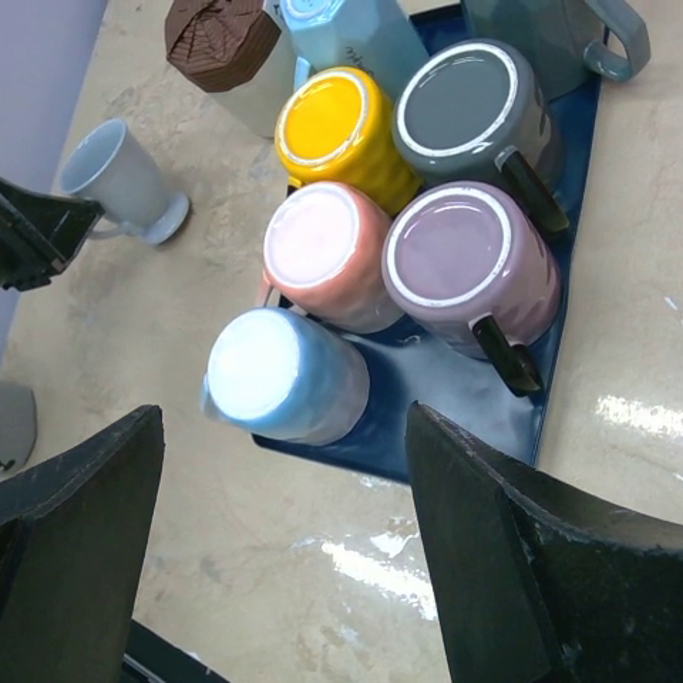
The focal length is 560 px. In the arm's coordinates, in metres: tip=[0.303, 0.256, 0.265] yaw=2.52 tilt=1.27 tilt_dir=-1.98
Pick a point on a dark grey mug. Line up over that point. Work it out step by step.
Dark grey mug: at (470, 117)
Spot straight below the gripper: (513, 486)
Error right in the image ≈ 0.026 m (as if seen from straight overhead; perspective puts the point's pixel left of the landing spot)
Error up in the image ≈ 0.194 m
Image right, in the arm's axes = (cos(yaw), sin(yaw)) = (cos(2.52), sin(2.52)) = (-0.813, 0.582)
Image up, in the arm's axes = (-sin(yaw), cos(yaw)) = (-0.582, -0.813)
Move = error right × image right + error up × image up = 0.026 × (-0.813, 0.582) + 0.194 × (-0.582, -0.813) = (-0.134, -0.143) m
Target = tip + move = (0.303, 0.256) + (-0.134, -0.143) = (0.169, 0.113) m
Length of the move = √((-0.134)² + (-0.143)²) = 0.196 m
Lined up before moving (within 0.02 m)? 0.196 ≥ 0.02, so no
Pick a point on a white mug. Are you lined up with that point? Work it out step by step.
White mug: at (110, 171)
Spot straight below the gripper: (513, 486)
Error right in the image ≈ -0.267 m
Error up in the image ≈ 0.265 m
Image right, in the arm's axes = (cos(yaw), sin(yaw)) = (cos(2.52), sin(2.52)) = (-0.813, 0.582)
Image up, in the arm's axes = (-sin(yaw), cos(yaw)) = (-0.582, -0.813)
Move = error right × image right + error up × image up = -0.267 × (-0.813, 0.582) + 0.265 × (-0.582, -0.813) = (0.063, -0.371) m
Target = tip + move = (0.303, 0.256) + (0.063, -0.371) = (0.366, -0.115) m
Length of the move = √(0.063² + (-0.371)²) = 0.376 m
Lined up (within 0.02 m)? 0.376 ≥ 0.02, so no
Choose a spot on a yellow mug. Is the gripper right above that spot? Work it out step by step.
Yellow mug: at (335, 127)
Spot straight below the gripper: (513, 486)
Error right in the image ≈ -0.061 m
Error up in the image ≈ 0.228 m
Image right, in the arm's axes = (cos(yaw), sin(yaw)) = (cos(2.52), sin(2.52)) = (-0.813, 0.582)
Image up, in the arm's axes = (-sin(yaw), cos(yaw)) = (-0.582, -0.813)
Move = error right × image right + error up × image up = -0.061 × (-0.813, 0.582) + 0.228 × (-0.582, -0.813) = (-0.083, -0.221) m
Target = tip + move = (0.303, 0.256) + (-0.083, -0.221) = (0.220, 0.035) m
Length of the move = √((-0.083)² + (-0.221)²) = 0.236 m
Lined up (within 0.02 m)? 0.236 ≥ 0.02, so no
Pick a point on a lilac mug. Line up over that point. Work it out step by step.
Lilac mug: at (470, 269)
Spot straight below the gripper: (513, 486)
Error right in the image ≈ 0.014 m (as if seen from straight overhead; perspective puts the point's pixel left of the landing spot)
Error up in the image ≈ 0.105 m
Image right, in the arm's axes = (cos(yaw), sin(yaw)) = (cos(2.52), sin(2.52)) = (-0.813, 0.582)
Image up, in the arm's axes = (-sin(yaw), cos(yaw)) = (-0.582, -0.813)
Move = error right × image right + error up × image up = 0.014 × (-0.813, 0.582) + 0.105 × (-0.582, -0.813) = (-0.072, -0.077) m
Target = tip + move = (0.303, 0.256) + (-0.072, -0.077) = (0.231, 0.179) m
Length of the move = √((-0.072)² + (-0.077)²) = 0.105 m
Lined up before moving (within 0.02 m)? 0.105 ≥ 0.02, so no
